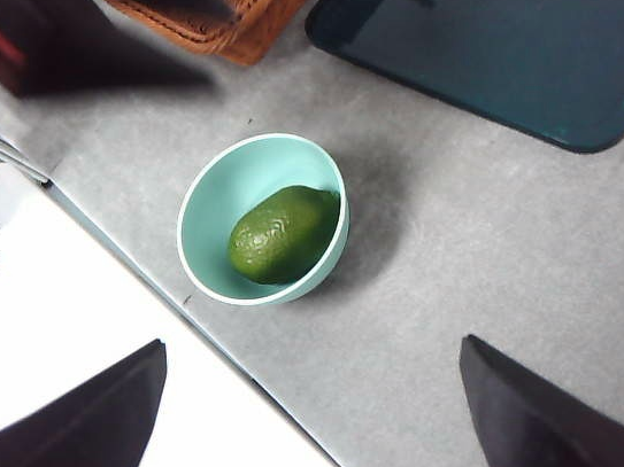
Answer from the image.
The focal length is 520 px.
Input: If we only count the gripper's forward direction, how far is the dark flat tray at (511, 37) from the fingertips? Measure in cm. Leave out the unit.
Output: 29.1
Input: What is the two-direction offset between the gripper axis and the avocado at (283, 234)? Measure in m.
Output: left 0.020 / down 0.049
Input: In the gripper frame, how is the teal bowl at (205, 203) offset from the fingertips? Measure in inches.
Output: left 3.0 / down 1.7 / forward 9.5
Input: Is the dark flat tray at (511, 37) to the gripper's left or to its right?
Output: right
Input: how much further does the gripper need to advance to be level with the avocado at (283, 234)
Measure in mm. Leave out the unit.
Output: 197
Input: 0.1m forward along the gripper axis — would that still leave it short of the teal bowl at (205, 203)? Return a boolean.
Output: True
